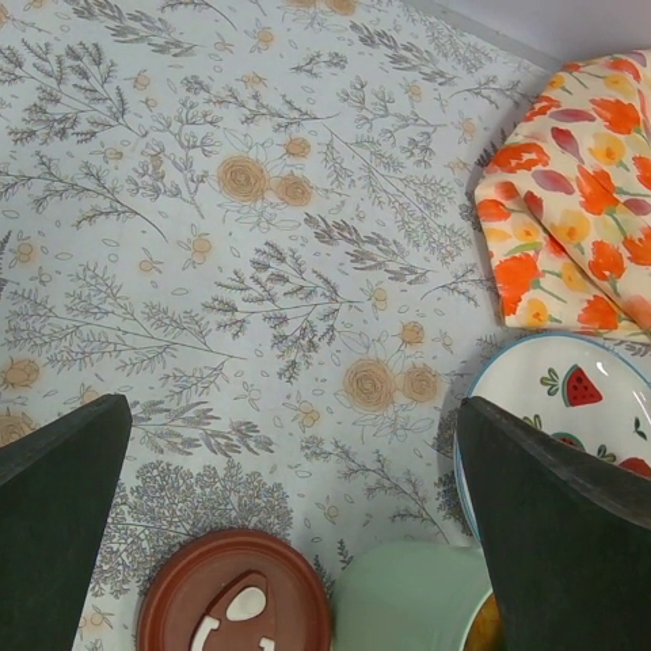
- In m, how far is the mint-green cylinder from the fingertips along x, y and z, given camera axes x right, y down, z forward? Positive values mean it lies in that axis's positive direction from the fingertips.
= 0.058, 0.112, 0.145
